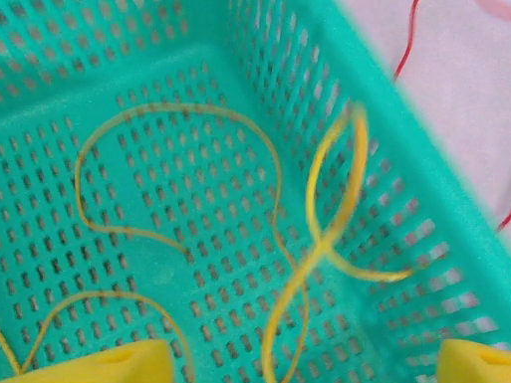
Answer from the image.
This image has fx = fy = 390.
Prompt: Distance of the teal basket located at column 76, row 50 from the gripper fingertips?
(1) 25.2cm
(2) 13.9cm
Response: 1

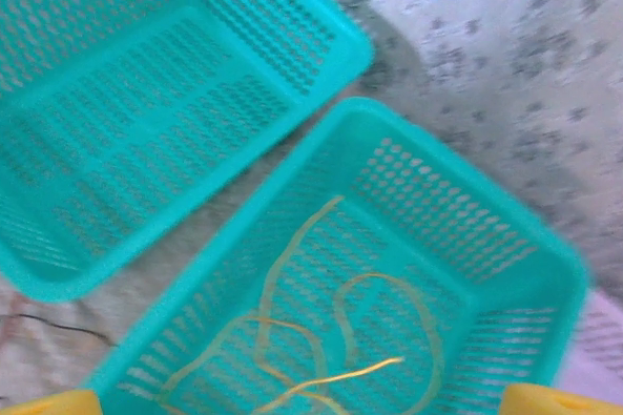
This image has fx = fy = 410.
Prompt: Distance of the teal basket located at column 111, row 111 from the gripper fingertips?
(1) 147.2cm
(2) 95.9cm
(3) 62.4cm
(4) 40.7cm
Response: 4

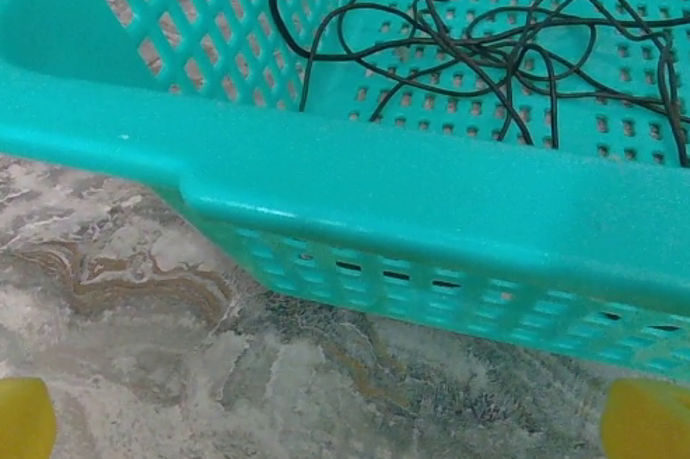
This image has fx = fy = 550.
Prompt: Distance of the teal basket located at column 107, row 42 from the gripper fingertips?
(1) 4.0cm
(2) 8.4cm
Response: 2

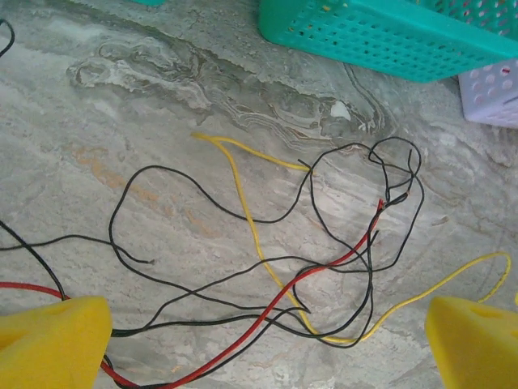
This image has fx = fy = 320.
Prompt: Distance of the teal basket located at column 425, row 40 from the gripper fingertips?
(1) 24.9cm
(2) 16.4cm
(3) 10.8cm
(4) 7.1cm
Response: 1

